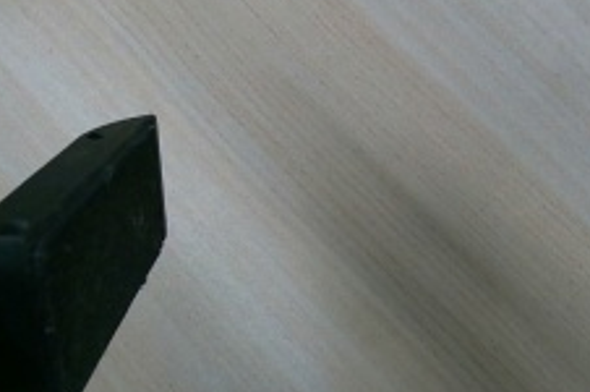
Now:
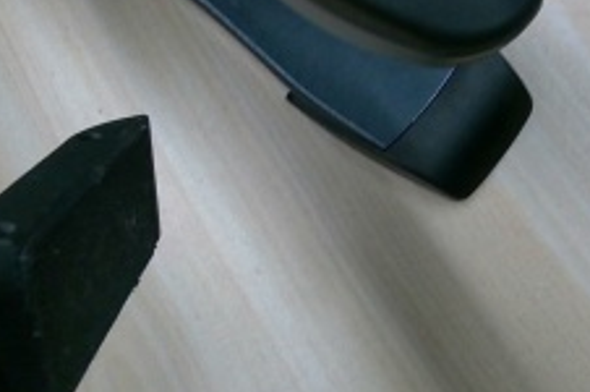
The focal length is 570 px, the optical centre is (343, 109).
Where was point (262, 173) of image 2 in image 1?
[94, 41]
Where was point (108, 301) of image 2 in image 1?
on the gripper
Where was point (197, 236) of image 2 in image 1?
[36, 121]
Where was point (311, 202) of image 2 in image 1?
[152, 59]
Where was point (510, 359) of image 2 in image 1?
[382, 172]
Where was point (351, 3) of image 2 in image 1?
moved
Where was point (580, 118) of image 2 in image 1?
out of view
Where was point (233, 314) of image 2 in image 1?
hidden
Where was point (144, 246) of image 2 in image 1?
on the gripper
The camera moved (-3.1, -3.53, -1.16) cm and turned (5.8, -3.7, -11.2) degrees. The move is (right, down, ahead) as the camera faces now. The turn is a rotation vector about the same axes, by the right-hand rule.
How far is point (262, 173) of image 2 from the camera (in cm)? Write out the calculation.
Same point in image 1: (94, 41)
Lens distortion: small
Without the rotation = (94, 41) rotated by (-5.8, 3.7, 11.2) degrees = (151, 58)
Shift in y = 58 − 173 = -115 px
Pixels from centre = 58 − 109 = -51 px
Depth = (focal length × move down − pixels from centre × move ahead) ÷ shift = (570 × (-3.53) − (-51) × (-1.16)) ÷ (-115) = (-2012.1 − 59.16) ÷ (-115) = -2071.26 ÷ (-115) = 18.0 cm
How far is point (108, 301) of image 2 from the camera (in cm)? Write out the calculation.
Same point in image 1: it moves with the camera, so can't triangulate
Estimated depth ≈ 7.8 cm
